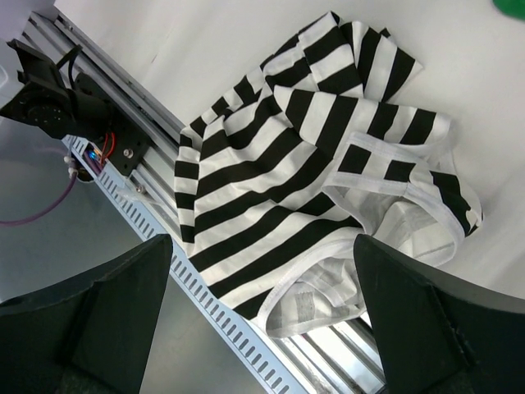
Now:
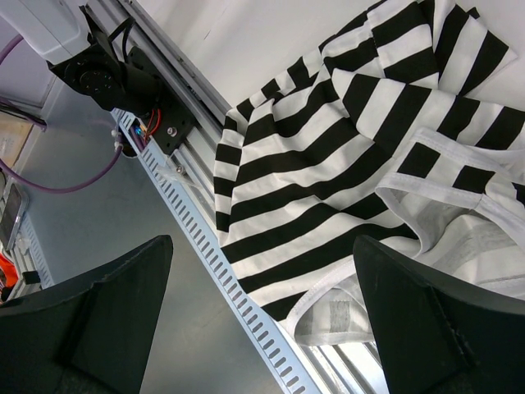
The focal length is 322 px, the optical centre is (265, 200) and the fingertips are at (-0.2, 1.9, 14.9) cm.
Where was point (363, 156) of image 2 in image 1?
[309, 160]
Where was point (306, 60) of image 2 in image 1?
[250, 78]
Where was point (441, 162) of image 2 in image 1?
[373, 159]
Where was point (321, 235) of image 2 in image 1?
[280, 235]
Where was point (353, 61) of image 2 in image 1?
[291, 77]
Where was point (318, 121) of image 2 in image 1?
[266, 132]
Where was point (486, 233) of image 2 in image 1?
[414, 215]
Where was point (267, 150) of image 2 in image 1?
[223, 163]
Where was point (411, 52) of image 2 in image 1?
[338, 68]
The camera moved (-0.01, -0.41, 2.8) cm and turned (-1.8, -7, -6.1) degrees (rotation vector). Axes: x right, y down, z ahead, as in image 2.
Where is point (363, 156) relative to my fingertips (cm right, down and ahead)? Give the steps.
Same point in image 1: (309, 160)
Lens distortion: small
Without the rotation = (309, 160) rotated by (1.8, 7, 6.1) degrees = (355, 156)
Disparity in x = 355 - 363 = -8 px, too small to triangulate
Depth ≈ 28.1 cm
Right of the camera = (x - centre x) × depth / focal length = (363 - 265) × 28.1 / 322 = 8.6 cm
Down from the camera = (y - centre y) × depth / focal length = (156 - 200) × 28.1 / 322 = -3.8 cm
From the fingertips = (right, down, depth) - fingertips = (8.6, -3.8, 28.1) - (-0.2, 1.9, 14.9) = (8.8, -5.7, 13.2) cm
Is that point where the fingertips would close? no
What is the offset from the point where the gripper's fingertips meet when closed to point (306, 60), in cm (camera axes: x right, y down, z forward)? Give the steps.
Same point in image 1: (250, 78)
Lens distortion: small
Without the rotation = (250, 78) rotated by (1.8, 7, 6.1) degrees = (303, 67)
Disparity in y = 67 - 60 = 7 px, too small to triangulate
Depth ≈ 33.3 cm
Right of the camera = (x - centre x) × depth / focal length = (306 - 265) × 33.3 / 322 = 4.2 cm
Down from the camera = (y - centre y) × depth / focal length = (60 - 200) × 33.3 / 322 = -14.5 cm
From the fingertips = (right, down, depth) - fingertips = (4.2, -14.5, 33.3) - (-0.2, 1.9, 14.9) = (4.4, -16.4, 18.4) cm
Is that point where the fingertips would close? no
